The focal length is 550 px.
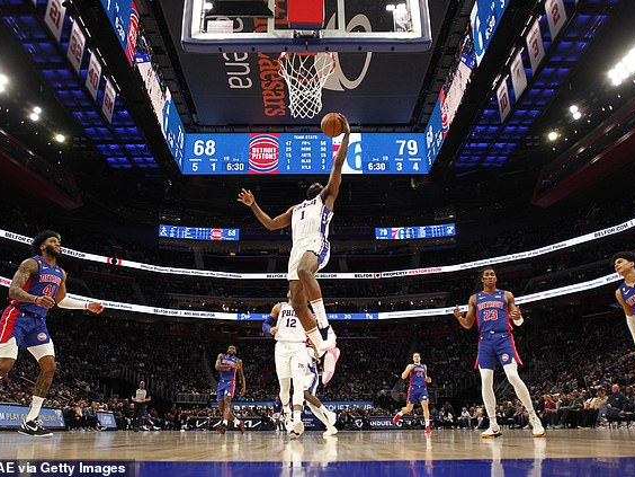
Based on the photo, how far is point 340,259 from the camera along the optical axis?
131 ft

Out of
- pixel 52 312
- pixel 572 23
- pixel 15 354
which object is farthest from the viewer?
pixel 52 312

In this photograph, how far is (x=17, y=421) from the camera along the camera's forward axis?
15.5 metres

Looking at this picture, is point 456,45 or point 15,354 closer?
point 15,354

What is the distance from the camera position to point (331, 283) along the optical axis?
130 ft

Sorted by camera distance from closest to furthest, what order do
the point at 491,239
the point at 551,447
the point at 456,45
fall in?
the point at 551,447
the point at 456,45
the point at 491,239

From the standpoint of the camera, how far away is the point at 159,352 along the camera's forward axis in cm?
3532

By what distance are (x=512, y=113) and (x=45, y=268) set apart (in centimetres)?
1736

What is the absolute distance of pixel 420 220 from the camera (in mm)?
37027

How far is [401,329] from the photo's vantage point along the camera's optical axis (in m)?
39.0

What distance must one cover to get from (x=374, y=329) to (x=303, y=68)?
2786 cm

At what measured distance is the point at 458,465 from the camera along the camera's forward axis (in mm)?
2824

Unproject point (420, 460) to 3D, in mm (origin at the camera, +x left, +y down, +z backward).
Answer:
(-594, 1279, -3177)

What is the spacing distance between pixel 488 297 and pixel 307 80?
9.22 meters

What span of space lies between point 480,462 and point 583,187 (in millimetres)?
28551

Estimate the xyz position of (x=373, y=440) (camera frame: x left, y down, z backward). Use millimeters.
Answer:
(-763, 2762, -7546)

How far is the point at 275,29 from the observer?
297 inches

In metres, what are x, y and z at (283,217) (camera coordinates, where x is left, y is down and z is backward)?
(0.39, -0.24, -6.29)

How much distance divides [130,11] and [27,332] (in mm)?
11601

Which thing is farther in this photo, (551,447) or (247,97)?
(247,97)

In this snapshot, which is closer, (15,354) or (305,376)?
(15,354)

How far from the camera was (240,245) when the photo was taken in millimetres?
38644

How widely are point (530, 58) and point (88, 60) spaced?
12986mm
